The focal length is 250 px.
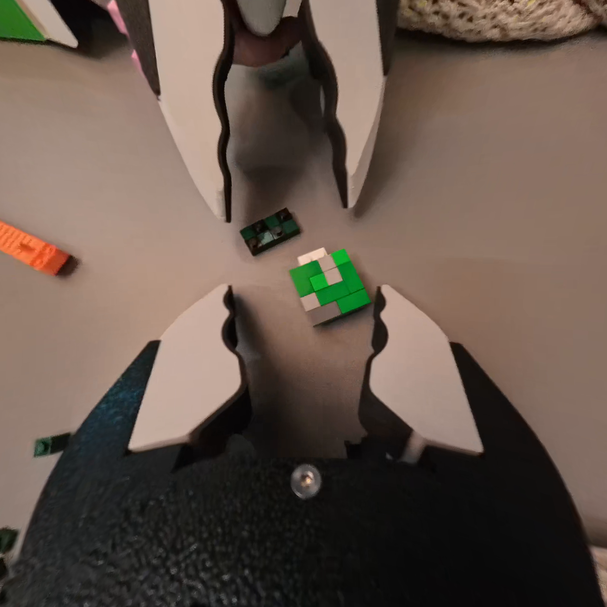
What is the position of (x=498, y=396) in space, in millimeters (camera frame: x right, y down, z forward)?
(54, 26, 71)

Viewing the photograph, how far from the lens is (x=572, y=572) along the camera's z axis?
42 millimetres

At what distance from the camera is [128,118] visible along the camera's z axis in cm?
18.6

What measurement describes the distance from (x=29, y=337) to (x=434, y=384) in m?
0.206

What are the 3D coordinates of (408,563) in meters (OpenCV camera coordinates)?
(0.017, 0.041, 0.040)

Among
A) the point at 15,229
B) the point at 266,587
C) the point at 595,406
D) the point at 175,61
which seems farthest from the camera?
the point at 15,229

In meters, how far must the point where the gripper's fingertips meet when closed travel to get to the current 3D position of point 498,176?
0.146

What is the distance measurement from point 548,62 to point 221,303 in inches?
11.42

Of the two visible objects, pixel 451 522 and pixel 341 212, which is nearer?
pixel 451 522

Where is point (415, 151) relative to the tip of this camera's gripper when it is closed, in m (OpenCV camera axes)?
(0.075, -0.093, 0.027)

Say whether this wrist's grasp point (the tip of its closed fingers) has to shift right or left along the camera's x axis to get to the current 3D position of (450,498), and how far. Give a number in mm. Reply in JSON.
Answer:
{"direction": "right", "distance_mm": 27}

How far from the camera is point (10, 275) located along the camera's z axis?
0.510 feet

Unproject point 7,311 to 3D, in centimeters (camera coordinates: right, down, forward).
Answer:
(-17.3, 0.5, 14.9)

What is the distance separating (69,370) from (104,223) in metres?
0.092

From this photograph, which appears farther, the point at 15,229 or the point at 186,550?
the point at 15,229

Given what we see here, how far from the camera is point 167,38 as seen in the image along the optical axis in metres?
0.095

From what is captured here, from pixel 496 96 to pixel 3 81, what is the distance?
37.4 centimetres

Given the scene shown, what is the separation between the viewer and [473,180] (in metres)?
0.164

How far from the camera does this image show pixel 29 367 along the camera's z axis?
14.0 cm

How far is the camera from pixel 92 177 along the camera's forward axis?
0.569 ft

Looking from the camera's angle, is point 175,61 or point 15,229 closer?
point 175,61

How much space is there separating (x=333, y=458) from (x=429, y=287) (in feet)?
0.346

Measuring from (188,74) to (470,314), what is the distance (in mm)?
173

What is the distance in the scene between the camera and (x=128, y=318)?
14.6 cm

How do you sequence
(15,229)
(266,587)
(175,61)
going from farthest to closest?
(15,229) > (175,61) > (266,587)

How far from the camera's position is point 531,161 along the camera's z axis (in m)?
0.166

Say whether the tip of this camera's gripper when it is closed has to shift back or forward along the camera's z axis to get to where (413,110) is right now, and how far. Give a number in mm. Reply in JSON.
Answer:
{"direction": "forward", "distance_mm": 36}
